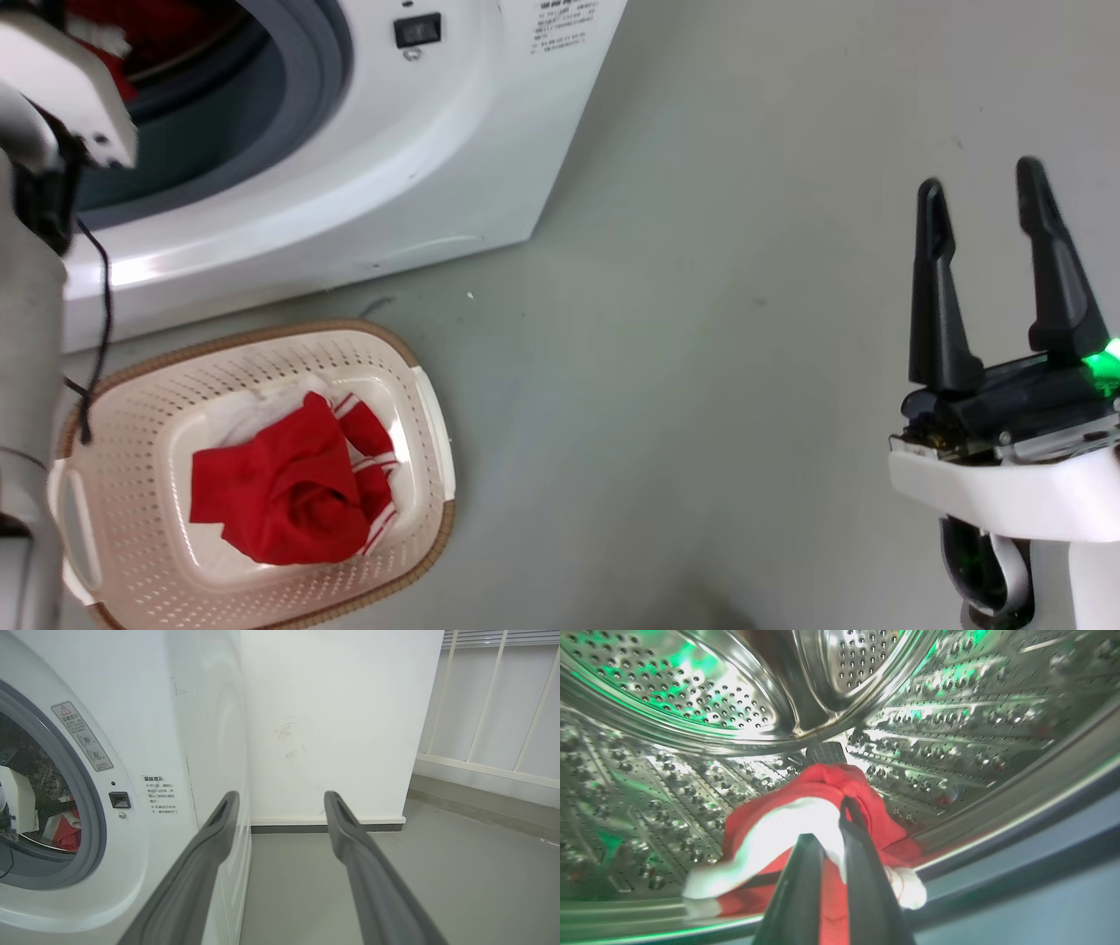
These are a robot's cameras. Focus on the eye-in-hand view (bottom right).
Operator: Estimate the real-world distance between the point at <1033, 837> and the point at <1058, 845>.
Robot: That's roughly 0.5 inches.
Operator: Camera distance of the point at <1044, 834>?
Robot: The depth is 4.3 inches.
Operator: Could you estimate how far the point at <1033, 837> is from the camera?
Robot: Roughly 4.3 inches.
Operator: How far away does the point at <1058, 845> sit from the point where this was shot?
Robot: Around 4.2 inches.
